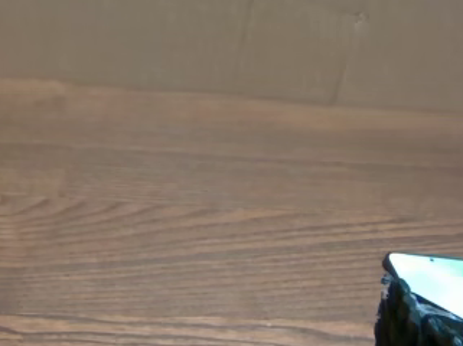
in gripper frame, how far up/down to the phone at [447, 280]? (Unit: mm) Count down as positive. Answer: 177
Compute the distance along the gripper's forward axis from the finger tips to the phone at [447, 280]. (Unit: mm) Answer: 203
